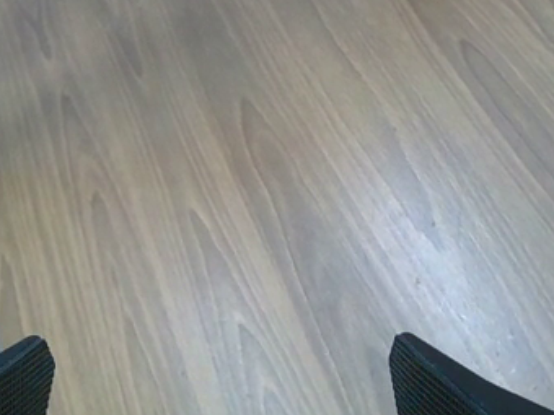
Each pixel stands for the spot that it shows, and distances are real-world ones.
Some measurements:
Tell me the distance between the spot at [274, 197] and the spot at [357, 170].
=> Approximately 5.8 centimetres.
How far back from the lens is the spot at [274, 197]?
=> 43.9 centimetres from the camera.
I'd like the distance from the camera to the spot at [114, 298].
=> Depth: 44.7 centimetres.
